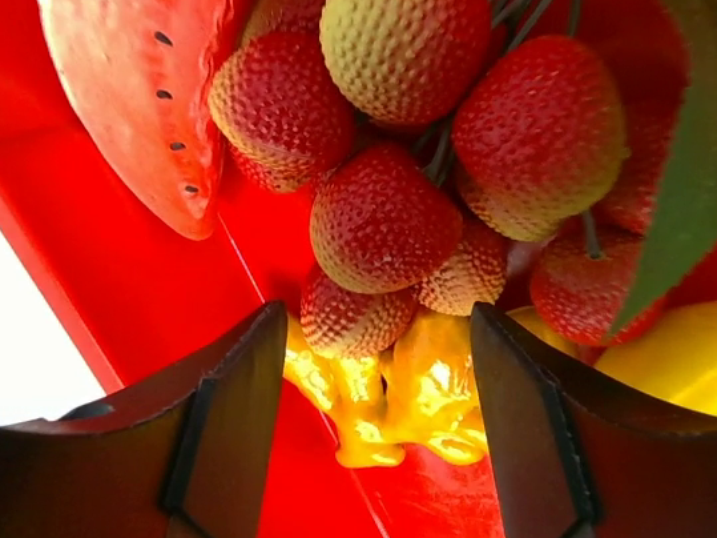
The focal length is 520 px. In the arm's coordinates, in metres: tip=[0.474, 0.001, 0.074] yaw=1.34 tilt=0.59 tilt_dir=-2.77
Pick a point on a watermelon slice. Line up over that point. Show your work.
Watermelon slice: at (145, 1)
Where the gripper would land: (380, 306)
Error right in the image ≈ -0.070 m
Error up in the image ≈ 0.082 m
Image right, in the arm's axes = (cos(yaw), sin(yaw)) = (cos(1.34), sin(1.34)) = (0.229, 0.973)
Image up, in the arm's axes = (-sin(yaw), cos(yaw)) = (-0.973, 0.229)
Move = error right × image right + error up × image up = -0.070 × (0.229, 0.973) + 0.082 × (-0.973, 0.229) = (-0.096, -0.049) m
New position = tip + move = (0.474, 0.001) + (-0.096, -0.049) = (0.378, -0.048) m
Length of the move = √((-0.096)² + (-0.049)²) = 0.108 m
Lined up before moving (within 0.02 m)? 0.108 ≥ 0.02, so no
